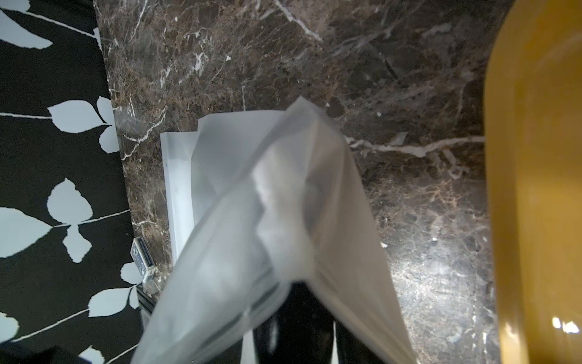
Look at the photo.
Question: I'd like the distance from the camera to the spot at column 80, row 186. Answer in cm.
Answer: approximately 50.6 cm

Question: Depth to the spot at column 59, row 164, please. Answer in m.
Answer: approximately 0.477 m

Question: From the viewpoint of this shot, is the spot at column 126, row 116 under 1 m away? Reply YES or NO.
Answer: YES

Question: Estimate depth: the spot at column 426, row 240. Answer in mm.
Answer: approximately 156 mm

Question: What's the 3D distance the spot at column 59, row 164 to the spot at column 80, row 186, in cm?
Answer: approximately 5.8 cm

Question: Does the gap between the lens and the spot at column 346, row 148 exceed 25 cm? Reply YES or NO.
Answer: NO

